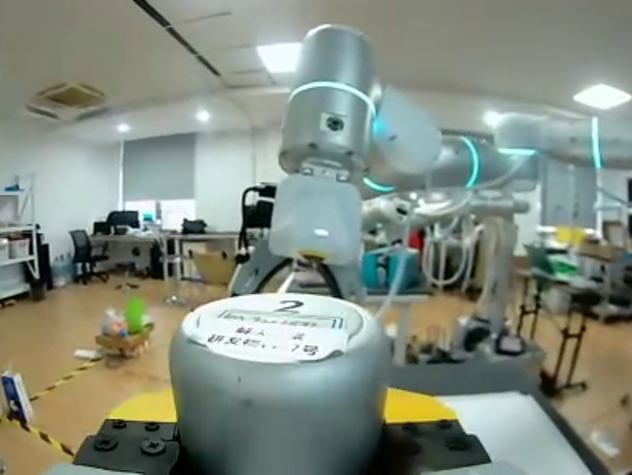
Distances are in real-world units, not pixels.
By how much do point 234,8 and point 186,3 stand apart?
0.368 metres

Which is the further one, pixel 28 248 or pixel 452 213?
pixel 28 248

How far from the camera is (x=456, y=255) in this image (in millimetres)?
4509

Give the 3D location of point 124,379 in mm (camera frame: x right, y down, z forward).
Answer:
(-1277, 963, 1870)

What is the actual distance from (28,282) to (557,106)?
7.543 meters

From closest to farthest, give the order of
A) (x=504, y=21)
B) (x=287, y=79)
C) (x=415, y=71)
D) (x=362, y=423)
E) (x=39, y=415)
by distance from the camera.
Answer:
1. (x=362, y=423)
2. (x=39, y=415)
3. (x=504, y=21)
4. (x=415, y=71)
5. (x=287, y=79)

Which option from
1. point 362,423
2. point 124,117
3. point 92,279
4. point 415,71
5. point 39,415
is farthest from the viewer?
point 92,279

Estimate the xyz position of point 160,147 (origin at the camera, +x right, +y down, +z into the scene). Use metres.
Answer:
(-2.524, -1.496, 5.023)

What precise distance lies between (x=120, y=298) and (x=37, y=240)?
163.2cm

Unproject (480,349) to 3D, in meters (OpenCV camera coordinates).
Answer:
(1.089, 0.718, 1.946)

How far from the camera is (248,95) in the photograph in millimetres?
3859

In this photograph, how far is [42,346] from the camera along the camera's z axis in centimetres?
207.8

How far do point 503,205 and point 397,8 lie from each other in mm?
1640

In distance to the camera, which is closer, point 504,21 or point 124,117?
point 504,21

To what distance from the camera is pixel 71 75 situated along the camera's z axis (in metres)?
2.571

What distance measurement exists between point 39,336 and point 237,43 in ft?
10.760

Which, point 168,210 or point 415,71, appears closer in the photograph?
point 415,71

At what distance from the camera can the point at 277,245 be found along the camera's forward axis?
12.35 inches

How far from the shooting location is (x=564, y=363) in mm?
1990

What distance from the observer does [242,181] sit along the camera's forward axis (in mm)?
5247

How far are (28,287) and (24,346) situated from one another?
1.927 metres

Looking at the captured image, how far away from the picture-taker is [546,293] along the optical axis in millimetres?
3266

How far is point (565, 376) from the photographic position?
1791 millimetres
